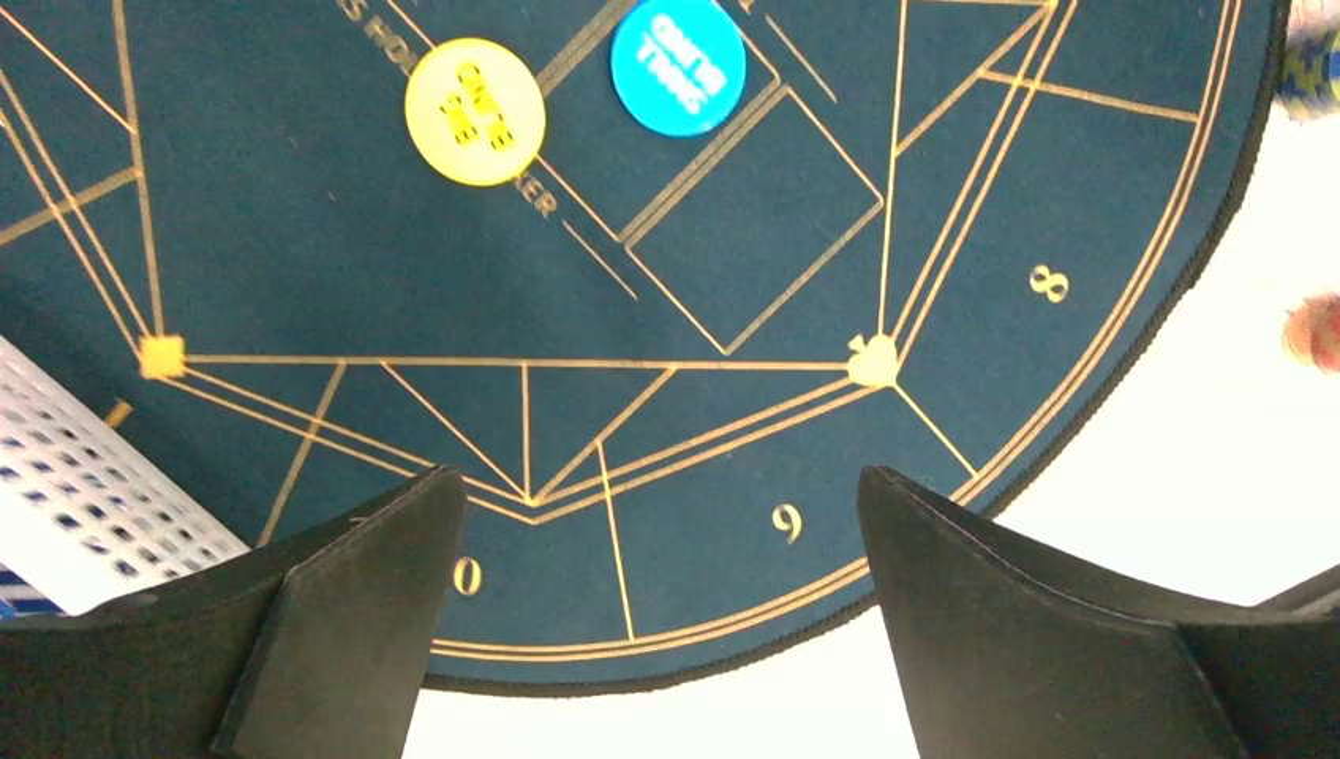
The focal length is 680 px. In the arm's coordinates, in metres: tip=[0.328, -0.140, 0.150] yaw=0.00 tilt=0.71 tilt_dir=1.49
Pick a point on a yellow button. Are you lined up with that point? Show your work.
Yellow button: pixel (471, 95)
Where the gripper would land, going straight down: (645, 379)
Gap right in the picture ≈ -0.064 m
Gap up in the picture ≈ 0.109 m
Picture right, in the arm's axes = (cos(yaw), sin(yaw)) = (cos(0.00), sin(0.00)) = (1.000, 0.000)
Picture up, in the arm's axes = (-sin(yaw), cos(yaw)) = (0.000, 1.000)
Move = gap right × picture right + gap up × picture up = -0.064 × (1.000, 0.000) + 0.109 × (0.000, 1.000) = (-0.064, 0.109) m
Goal = tip + move = (0.328, -0.140) + (-0.064, 0.109) = (0.264, -0.031) m
Distance to move = √((-0.064)² + 0.109²) = 0.126 m
Lined up (within 0.02 m)? 0.126 ≥ 0.02, so no
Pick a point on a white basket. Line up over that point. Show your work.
White basket: pixel (105, 530)
Where the gripper would land, going straight down: (645, 379)
Gap right in the picture ≈ -0.193 m
Gap up in the picture ≈ -0.046 m
Picture right, in the arm's axes = (cos(yaw), sin(yaw)) = (cos(0.00), sin(0.00)) = (1.000, 0.000)
Picture up, in the arm's axes = (-sin(yaw), cos(yaw)) = (0.000, 1.000)
Move = gap right × picture right + gap up × picture up = -0.193 × (1.000, 0.000) + (-0.046) × (0.000, 1.000) = (-0.193, -0.046) m
Goal = tip + move = (0.328, -0.140) + (-0.193, -0.046) = (0.135, -0.186) m
Distance to move = √((-0.193)² + (-0.046)²) = 0.198 m
Lined up already (within 0.02 m)? 0.198 ≥ 0.02, so no
